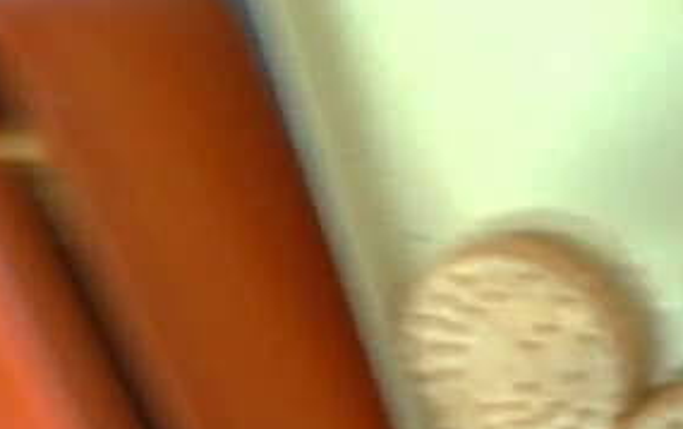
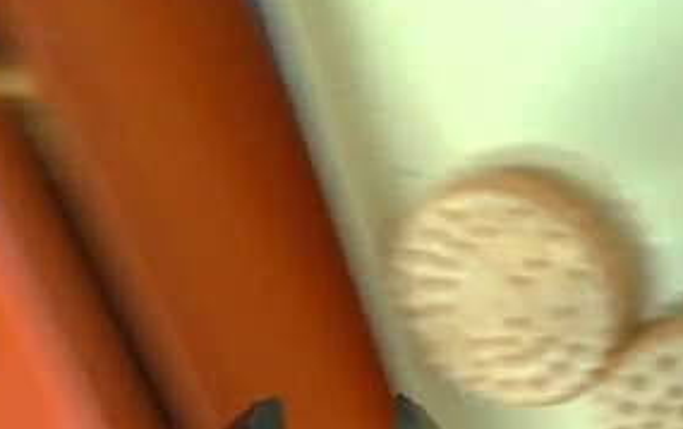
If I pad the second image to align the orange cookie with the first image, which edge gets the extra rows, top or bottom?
top

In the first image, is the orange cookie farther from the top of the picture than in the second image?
yes

